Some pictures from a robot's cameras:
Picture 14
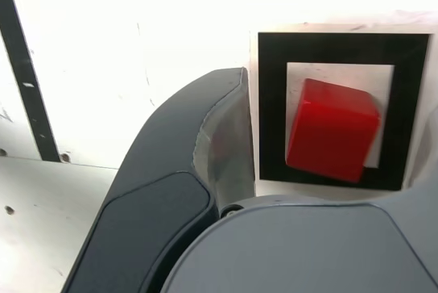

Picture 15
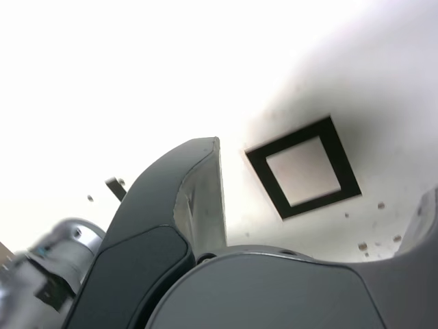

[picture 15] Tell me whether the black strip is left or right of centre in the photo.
right
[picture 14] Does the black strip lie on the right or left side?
left
